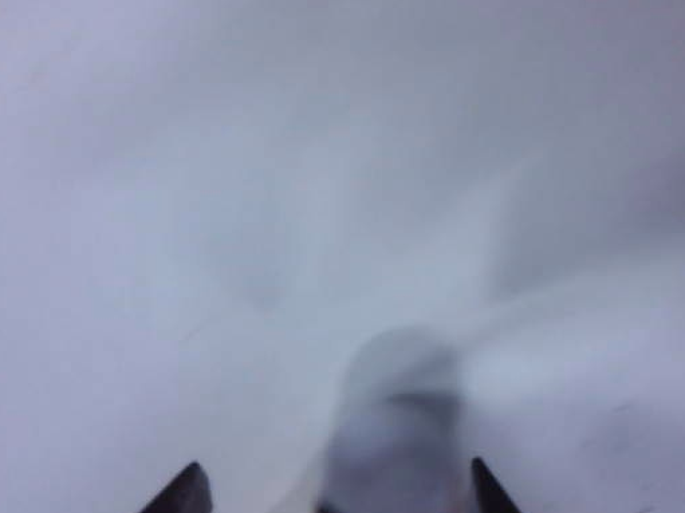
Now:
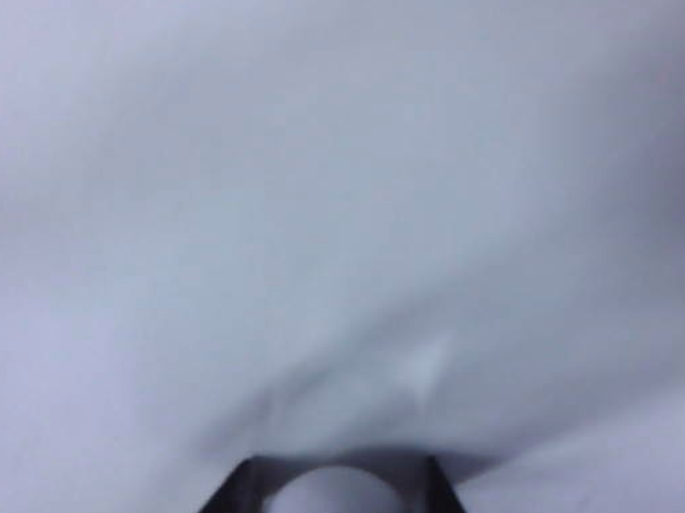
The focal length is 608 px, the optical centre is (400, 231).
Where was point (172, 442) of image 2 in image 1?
[308, 326]
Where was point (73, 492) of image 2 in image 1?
[221, 362]
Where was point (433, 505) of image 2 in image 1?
on the gripper
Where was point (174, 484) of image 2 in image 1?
[303, 362]
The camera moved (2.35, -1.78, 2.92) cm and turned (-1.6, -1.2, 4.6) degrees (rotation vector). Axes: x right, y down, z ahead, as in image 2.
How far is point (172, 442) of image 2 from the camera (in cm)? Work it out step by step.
Match in image 1: (308, 326)
Lens distortion: small
With the camera's turn undone = (308, 326) rotated by (1.6, 1.2, -4.6) degrees = (328, 315)
Disparity in x = 328 − 172 = 156 px
Pixels from centre = 328 − 400 = -72 px
Depth = (focal length × move right − pixels from centre × move ahead) ÷ disparity = (608 × 2.35 − (-72) × 2.92) ÷ 156 = (1428.8 − (-210.24)) ÷ 156 = 1639.04 ÷ 156 = 10.5 cm
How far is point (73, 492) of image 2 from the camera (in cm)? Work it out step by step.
Match in image 1: (221, 362)
Lens distortion: small
With the camera's turn undone = (221, 362) rotated by (1.6, 1.2, -4.6) degrees = (246, 357)
Disparity in x = 246 − 73 = 173 px
Pixels from centre = 246 − 400 = -154 px
Depth = (focal length × move right − pixels from centre × move ahead) ÷ disparity = (608 × 2.35 − (-154) × 2.92) ÷ 173 = (1428.8 − (-449.68)) ÷ 173 = 1878.48 ÷ 173 = 10.9 cm
